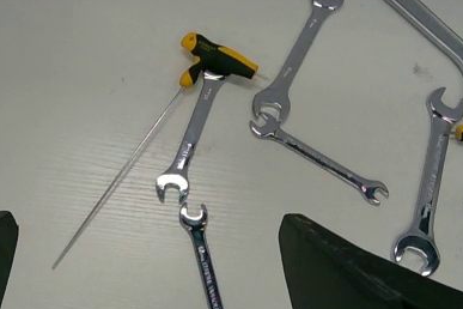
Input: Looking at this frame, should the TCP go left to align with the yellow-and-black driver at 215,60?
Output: No.
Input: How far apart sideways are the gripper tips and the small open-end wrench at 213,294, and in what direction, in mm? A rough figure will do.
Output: 46 millimeters right.
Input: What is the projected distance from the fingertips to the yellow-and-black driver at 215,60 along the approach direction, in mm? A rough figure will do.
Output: 272 millimeters.
